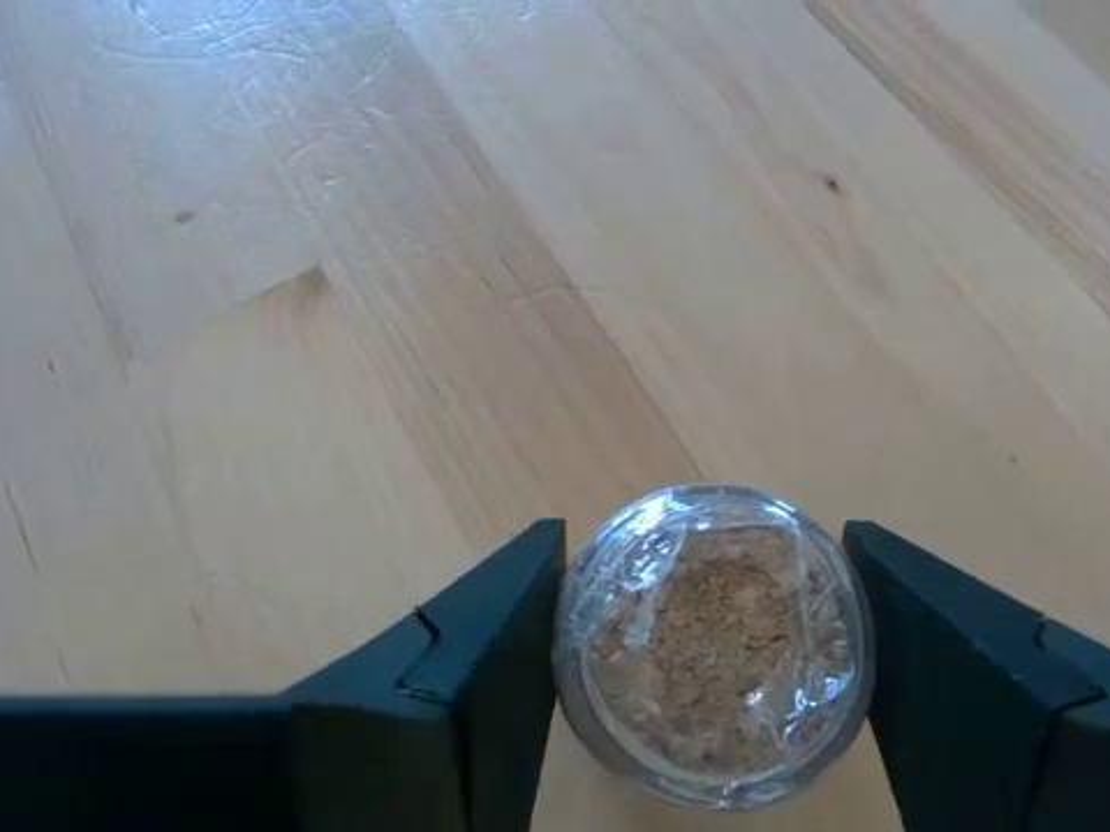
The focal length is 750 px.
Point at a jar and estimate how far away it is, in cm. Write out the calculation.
Pixel: (711, 641)
Edge pixels: (553, 647), (872, 647)
Size in pixels = 872 − 553 = 319 px
Real size ≈ 3.7 cm
Depth = focal length × real size / size in pixels = 750 × 3.7 / 319 = 8.7 cm
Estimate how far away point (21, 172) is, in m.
0.185
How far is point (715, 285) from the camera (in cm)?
16.6
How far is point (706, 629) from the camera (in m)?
0.085
